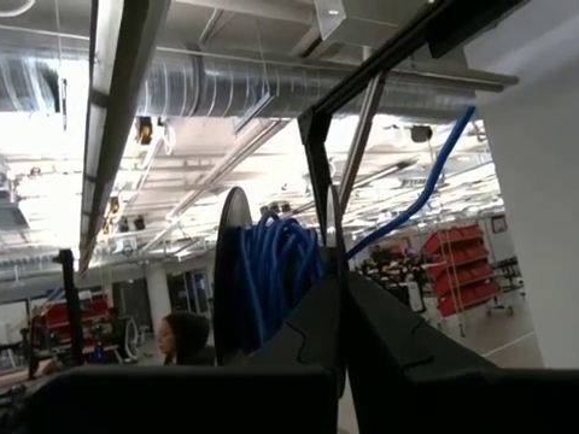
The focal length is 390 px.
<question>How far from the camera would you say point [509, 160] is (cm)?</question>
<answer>Seen from the camera, point [509, 160] lies at a depth of 334.7 centimeters.</answer>
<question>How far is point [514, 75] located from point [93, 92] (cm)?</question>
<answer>In the real scene, point [514, 75] and point [93, 92] are separated by 319.2 centimeters, point to point.</answer>
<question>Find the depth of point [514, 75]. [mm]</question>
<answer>Relative to the camera, point [514, 75] sits at a depth of 3199 millimeters.</answer>
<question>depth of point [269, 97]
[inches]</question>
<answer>Point [269, 97] is at a depth of 112.3 inches.</answer>
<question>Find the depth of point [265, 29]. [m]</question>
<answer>From the viewpoint of this photo, point [265, 29] is 2.697 meters away.</answer>
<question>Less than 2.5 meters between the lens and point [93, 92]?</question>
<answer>yes</answer>
